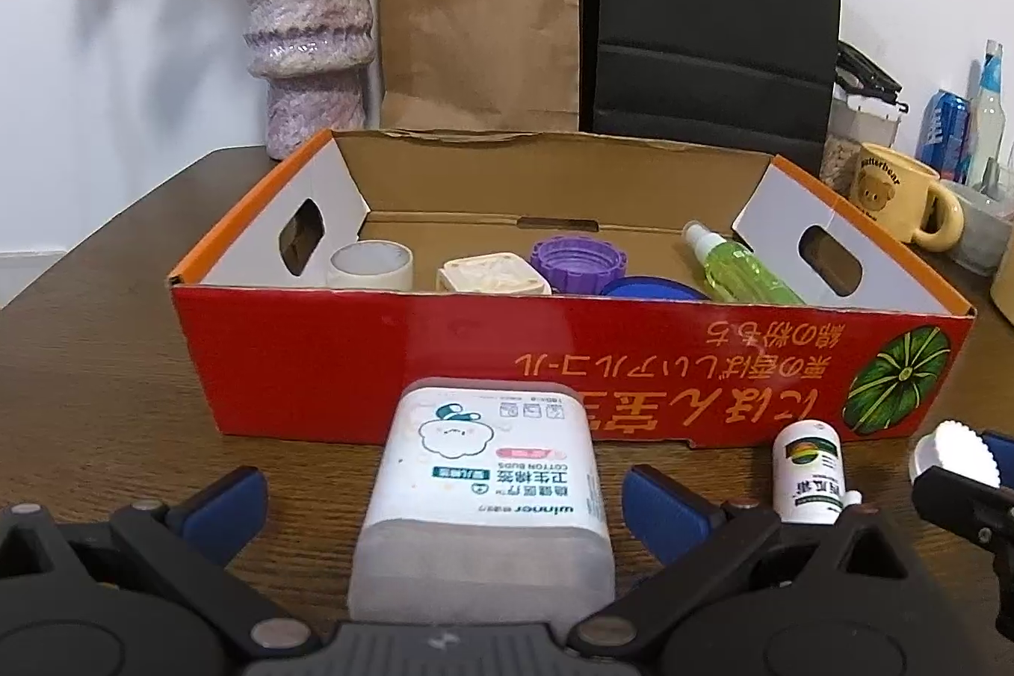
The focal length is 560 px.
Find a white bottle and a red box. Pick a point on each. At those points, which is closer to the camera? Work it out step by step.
White bottle: pixel (485, 524), depth ~ 13.1 cm
Red box: pixel (294, 358), depth ~ 18.8 cm
Depths: 13.1 < 18.8
Closer: white bottle
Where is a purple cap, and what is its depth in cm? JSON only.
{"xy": [576, 264], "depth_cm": 29.7}
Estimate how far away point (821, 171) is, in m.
0.492
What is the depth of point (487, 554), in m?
0.124
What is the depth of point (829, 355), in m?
0.175
